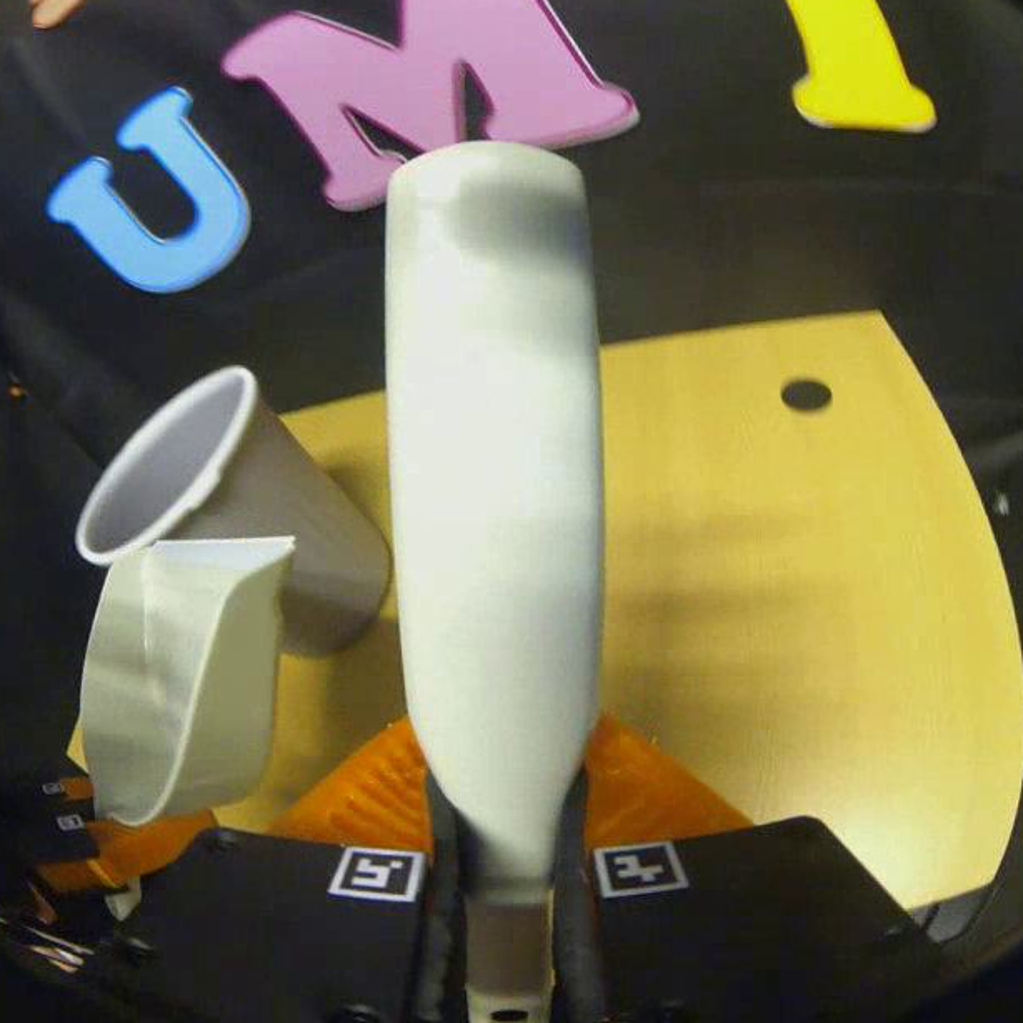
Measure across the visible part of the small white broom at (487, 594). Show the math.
Actual span ≈ 3.5 cm
Endpoints: (397, 599), (603, 589)
Span in the image = √((603 − 397)² + (599 − 589)²) = 206 px
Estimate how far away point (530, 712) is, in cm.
8.9
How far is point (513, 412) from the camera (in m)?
0.081
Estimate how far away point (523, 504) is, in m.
0.083
